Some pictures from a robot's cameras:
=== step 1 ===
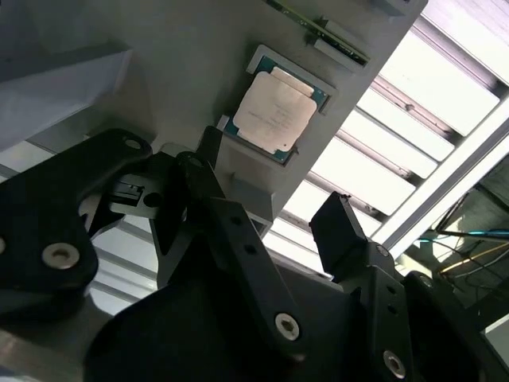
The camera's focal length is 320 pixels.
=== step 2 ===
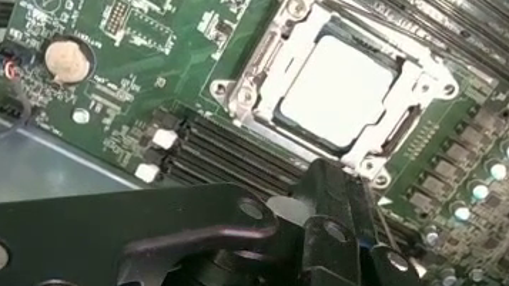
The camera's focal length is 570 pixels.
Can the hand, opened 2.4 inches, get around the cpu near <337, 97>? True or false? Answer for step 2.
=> True.
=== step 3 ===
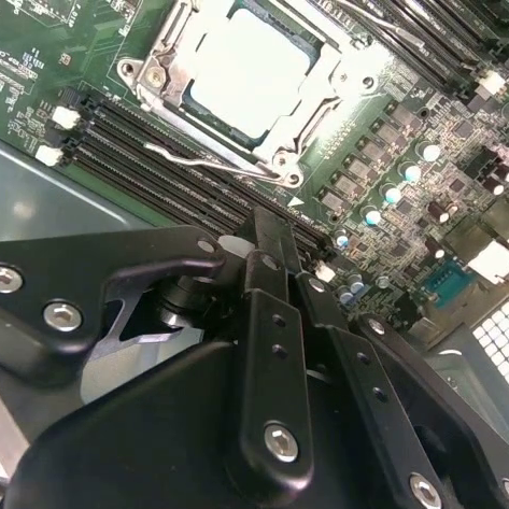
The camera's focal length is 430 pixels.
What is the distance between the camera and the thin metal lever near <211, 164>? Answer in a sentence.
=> Looking through the camera, the thin metal lever near <211, 164> is about 8 inches away.
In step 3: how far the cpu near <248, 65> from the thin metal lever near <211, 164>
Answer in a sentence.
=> The distance of the cpu near <248, 65> from the thin metal lever near <211, 164> is about 2 inches.
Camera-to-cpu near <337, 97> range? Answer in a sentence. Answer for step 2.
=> From where the picture was taken, the cpu near <337, 97> is about 10 inches away.
